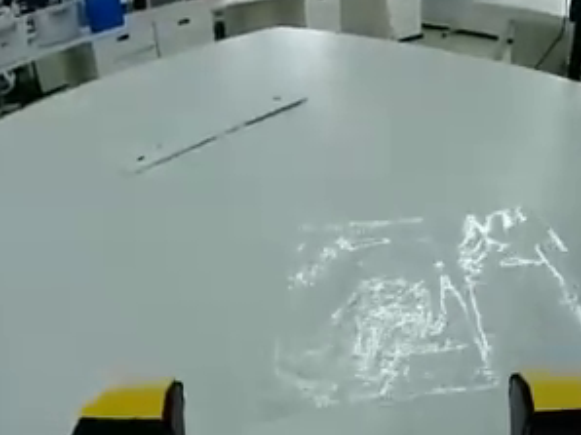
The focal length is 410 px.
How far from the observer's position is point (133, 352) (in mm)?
259

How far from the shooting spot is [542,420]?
7.3 cm

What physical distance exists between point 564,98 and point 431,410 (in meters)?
0.611

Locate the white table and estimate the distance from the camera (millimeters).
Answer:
(0,248), 372 millimeters

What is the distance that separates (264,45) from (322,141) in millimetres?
622

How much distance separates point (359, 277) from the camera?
29.8cm

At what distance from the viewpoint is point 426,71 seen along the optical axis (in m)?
0.709

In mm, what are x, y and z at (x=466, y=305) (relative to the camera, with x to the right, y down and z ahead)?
(119, 62, 261)

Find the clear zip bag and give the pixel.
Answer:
[439,301]

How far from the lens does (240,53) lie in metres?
0.948

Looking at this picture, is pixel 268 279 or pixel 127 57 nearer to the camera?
pixel 268 279

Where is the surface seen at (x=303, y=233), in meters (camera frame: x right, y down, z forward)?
(0.011, 0.013, 0.349)

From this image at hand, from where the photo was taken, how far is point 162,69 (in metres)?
0.916

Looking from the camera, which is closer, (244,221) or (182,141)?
(244,221)

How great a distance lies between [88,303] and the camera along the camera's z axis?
300 mm

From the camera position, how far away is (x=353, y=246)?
12.87 inches

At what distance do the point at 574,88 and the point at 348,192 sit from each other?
0.550 meters

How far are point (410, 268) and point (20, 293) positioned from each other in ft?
1.111

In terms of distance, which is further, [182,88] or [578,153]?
[182,88]
